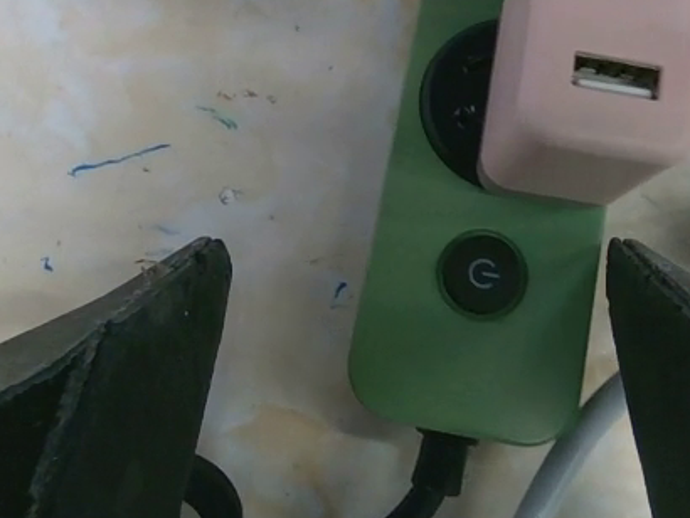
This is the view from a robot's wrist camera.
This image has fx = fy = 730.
**If the round power button located at x=480, y=263 were pushed to the left in the image, would it end up nearer the photo's centre?**
yes

**Measuring sideways from the green power strip, which edge of the frame, right or left, could a ruler reach in the shortest distance?**
right

**Suppose the image is cut in two down the middle and only the left piece is saved. Is the green power strip in the saved piece?**
no

**Swinging the camera right or left: which one points it more away from the round power button located at x=480, y=263?**
left

